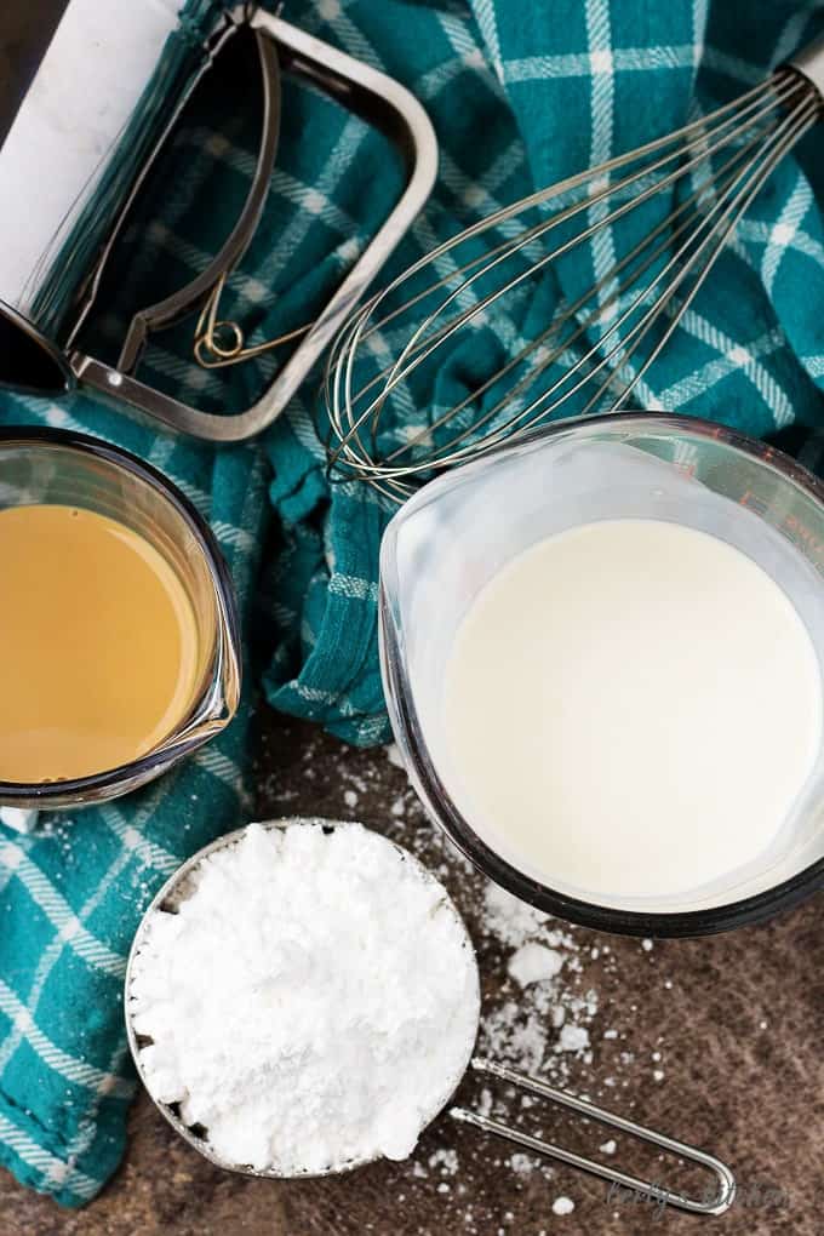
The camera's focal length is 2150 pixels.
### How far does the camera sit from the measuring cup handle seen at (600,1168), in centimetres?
~51.7 cm

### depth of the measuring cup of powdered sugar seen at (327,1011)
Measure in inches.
~19.5 in

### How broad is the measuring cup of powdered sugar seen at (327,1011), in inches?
~3.3 in

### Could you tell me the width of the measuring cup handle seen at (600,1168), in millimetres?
~15 mm

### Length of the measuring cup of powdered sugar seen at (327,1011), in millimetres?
~150 mm

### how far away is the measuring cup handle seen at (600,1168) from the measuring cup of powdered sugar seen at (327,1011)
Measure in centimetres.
~8.0 cm

